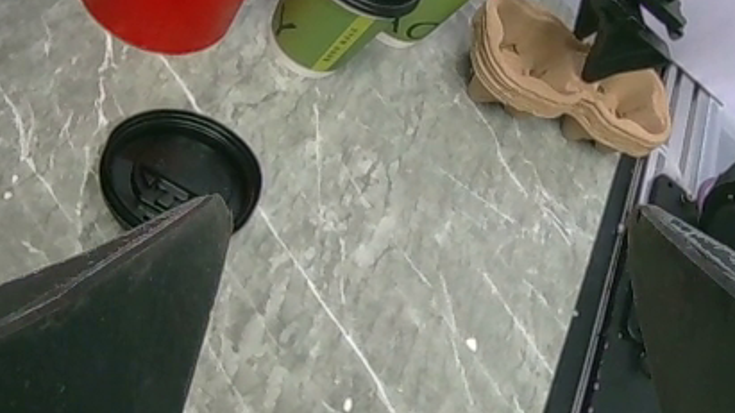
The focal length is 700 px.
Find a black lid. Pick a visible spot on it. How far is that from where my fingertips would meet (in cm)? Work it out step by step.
Where the fingertips would meet: at (423, 218), depth ≈ 14.9 cm
Black lid: at (165, 158), depth ≈ 42.3 cm
Forward = object depth - fingertip depth = 42.3 - 14.9 = 27.4 cm
Right of the fingertips ≈ -16.7 cm
Down from the fingertips ≈ -0.4 cm
Distance = √(forward² + right² + down²) = √(27.4² + (-16.7)² + (-0.4)²) = 32.1 cm
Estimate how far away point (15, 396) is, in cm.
7.8
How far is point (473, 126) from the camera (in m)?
0.61
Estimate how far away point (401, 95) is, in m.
0.58
